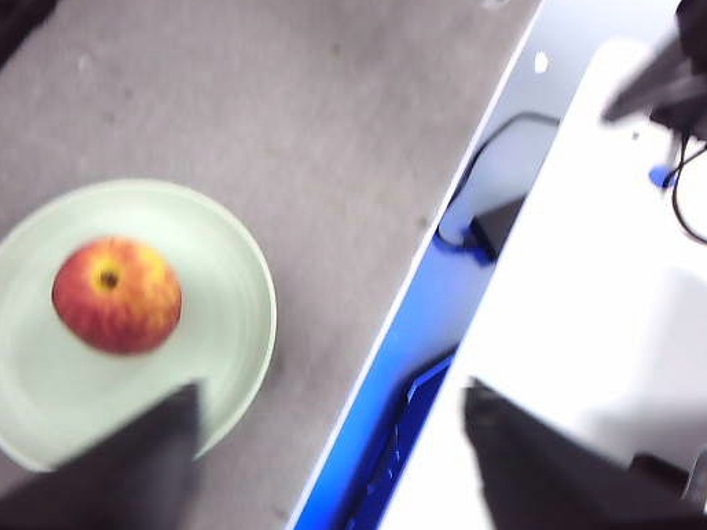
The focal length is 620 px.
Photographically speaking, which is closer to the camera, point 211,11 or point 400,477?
point 400,477

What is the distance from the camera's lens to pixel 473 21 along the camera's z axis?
0.512m

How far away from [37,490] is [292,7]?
1.606ft

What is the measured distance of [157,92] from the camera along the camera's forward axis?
1.580ft

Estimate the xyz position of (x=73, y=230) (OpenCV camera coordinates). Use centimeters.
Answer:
(-19.2, -2.4, 42.4)

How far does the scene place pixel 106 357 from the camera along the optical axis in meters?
0.411

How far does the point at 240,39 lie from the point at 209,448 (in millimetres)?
315

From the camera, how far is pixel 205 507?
15.28 inches

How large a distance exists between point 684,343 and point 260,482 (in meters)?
0.297

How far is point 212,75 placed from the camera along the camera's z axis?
1.602ft

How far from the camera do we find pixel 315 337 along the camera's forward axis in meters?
0.424

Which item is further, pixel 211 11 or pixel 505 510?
pixel 211 11

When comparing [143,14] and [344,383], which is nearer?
[344,383]

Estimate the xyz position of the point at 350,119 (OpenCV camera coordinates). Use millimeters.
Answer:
(-3, -112, 480)

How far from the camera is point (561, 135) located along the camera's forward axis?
18.59 inches

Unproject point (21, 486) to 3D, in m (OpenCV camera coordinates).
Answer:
(-0.046, 0.031, 0.085)

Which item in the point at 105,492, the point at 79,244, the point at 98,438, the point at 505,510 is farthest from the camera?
the point at 79,244

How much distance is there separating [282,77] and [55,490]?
443 mm

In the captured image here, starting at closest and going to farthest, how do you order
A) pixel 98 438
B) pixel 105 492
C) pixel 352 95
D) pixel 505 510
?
pixel 105 492, pixel 505 510, pixel 98 438, pixel 352 95

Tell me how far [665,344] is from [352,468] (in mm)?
808

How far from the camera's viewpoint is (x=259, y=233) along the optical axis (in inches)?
17.63

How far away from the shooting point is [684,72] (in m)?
0.328

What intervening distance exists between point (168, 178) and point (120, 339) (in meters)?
0.139
